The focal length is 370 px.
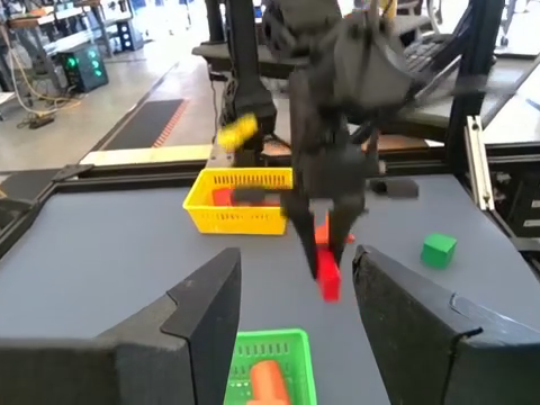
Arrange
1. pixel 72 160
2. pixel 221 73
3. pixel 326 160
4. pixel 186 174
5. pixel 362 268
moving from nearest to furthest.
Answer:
pixel 362 268
pixel 326 160
pixel 186 174
pixel 221 73
pixel 72 160

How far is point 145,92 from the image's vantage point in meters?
4.032

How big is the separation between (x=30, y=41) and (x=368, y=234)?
4327mm

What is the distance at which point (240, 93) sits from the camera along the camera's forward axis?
576 mm

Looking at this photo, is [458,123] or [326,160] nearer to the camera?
[326,160]

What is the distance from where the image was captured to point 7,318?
43.1cm

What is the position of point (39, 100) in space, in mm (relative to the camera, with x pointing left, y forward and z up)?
(2444, 3807, 1081)

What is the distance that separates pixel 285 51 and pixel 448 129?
0.406m

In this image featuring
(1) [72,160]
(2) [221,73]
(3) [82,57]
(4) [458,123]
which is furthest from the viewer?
(3) [82,57]

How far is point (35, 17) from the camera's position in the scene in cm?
350.5

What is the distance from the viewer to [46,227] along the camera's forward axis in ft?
1.923

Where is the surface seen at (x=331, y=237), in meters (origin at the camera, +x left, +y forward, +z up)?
(-0.062, 0.368, -0.036)

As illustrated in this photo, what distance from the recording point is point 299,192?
353 millimetres

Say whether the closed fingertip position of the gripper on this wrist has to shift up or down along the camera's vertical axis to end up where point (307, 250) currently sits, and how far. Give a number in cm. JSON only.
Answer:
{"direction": "down", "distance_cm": 2.8}

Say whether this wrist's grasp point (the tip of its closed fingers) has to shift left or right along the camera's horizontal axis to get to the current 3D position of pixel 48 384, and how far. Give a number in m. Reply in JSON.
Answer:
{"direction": "left", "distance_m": 0.030}

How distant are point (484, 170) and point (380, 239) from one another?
0.709ft

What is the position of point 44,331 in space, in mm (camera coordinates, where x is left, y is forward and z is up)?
(262, 414, -150)

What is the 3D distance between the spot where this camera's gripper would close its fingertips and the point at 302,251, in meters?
0.397

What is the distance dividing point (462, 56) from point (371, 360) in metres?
0.458

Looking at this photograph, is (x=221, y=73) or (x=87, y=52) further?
(x=87, y=52)

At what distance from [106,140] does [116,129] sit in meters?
0.223

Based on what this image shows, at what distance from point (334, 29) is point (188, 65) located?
15.995 feet

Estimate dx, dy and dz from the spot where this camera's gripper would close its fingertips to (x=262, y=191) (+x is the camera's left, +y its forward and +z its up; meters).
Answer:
(0.016, 0.245, 0.030)

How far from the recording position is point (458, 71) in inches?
22.11

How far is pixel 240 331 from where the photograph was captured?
399mm

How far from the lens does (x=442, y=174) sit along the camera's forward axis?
2.105 feet

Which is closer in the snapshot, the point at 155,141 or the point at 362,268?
the point at 362,268
